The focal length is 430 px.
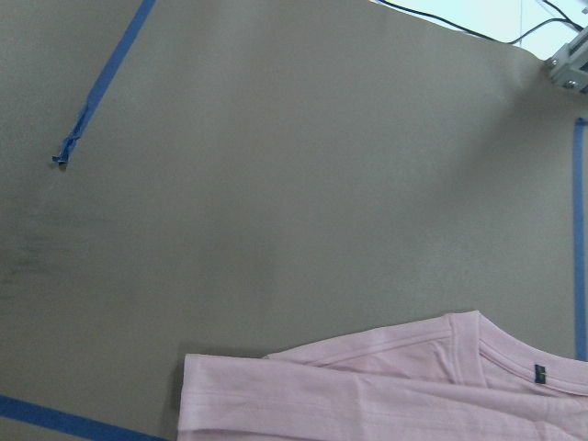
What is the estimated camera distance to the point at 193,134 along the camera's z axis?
31.9 cm

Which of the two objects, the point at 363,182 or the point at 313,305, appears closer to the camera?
the point at 313,305

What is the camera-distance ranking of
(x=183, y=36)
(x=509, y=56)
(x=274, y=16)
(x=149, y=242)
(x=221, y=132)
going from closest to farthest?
(x=149, y=242) → (x=221, y=132) → (x=183, y=36) → (x=274, y=16) → (x=509, y=56)

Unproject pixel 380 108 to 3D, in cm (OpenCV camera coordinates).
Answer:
(7.3, -9.7, 36.1)

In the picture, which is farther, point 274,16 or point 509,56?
point 509,56

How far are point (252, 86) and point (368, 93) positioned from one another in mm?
100

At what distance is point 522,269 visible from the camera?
0.328 metres

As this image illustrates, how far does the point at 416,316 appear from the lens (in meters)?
0.299

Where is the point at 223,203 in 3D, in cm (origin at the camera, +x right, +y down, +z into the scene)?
(-5.0, -1.4, 30.4)

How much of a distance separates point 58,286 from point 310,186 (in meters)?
0.181

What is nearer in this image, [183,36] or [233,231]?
[233,231]

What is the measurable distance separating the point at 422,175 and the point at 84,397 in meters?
0.281

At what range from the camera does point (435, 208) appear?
33.5 cm

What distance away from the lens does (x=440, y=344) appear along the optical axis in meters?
0.293

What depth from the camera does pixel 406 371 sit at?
0.927ft

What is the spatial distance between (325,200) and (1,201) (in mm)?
218

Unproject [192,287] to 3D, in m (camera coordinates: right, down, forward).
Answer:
(-0.066, 0.042, 0.278)

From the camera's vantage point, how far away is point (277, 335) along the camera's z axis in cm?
27.7

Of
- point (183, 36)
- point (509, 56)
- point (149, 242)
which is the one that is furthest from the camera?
point (509, 56)

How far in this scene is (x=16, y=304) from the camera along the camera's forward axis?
25.5cm

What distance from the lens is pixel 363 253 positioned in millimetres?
309

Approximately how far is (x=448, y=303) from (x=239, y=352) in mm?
152

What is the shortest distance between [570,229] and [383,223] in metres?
0.163
